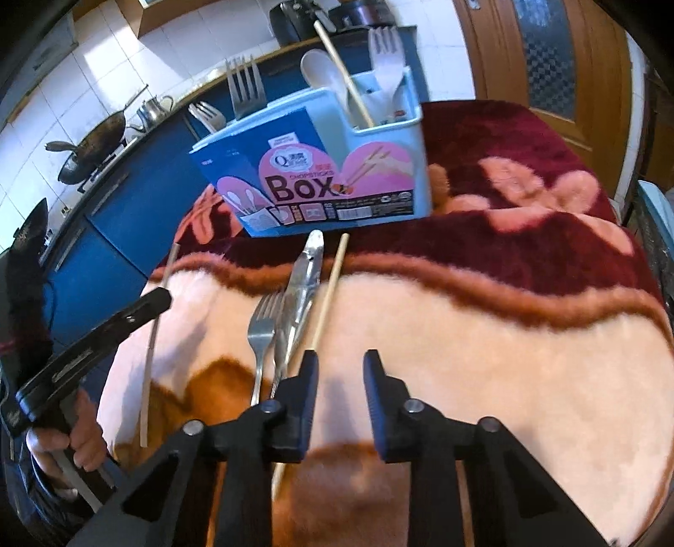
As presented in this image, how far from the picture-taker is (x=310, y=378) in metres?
0.100

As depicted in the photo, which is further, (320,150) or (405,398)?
(320,150)

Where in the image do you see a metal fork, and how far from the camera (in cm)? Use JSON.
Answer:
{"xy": [261, 332], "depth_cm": 17.4}

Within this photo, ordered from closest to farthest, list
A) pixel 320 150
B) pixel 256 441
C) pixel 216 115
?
pixel 256 441
pixel 320 150
pixel 216 115

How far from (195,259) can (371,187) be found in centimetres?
22.5

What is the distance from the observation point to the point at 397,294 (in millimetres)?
159

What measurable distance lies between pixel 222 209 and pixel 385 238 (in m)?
0.255

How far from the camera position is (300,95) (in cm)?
12.8

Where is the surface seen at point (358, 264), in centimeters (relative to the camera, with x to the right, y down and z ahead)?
(1.5, -1.9, 18.3)

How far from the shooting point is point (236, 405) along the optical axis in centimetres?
15.4

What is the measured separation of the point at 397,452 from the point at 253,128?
187mm

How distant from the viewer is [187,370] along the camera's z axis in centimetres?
18.7

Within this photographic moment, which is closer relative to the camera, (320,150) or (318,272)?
(320,150)

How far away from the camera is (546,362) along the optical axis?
4.01 inches

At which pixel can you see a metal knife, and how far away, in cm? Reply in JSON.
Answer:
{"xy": [301, 286], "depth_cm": 18.3}

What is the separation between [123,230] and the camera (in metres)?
0.513

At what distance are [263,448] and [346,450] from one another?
0.237 ft

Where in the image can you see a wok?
[90,152]

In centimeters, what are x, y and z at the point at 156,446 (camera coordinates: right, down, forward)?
(-15.6, 13.3, 15.2)

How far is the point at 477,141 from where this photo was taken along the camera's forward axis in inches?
9.01

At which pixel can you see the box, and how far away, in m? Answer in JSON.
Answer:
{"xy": [319, 177], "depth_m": 0.170}
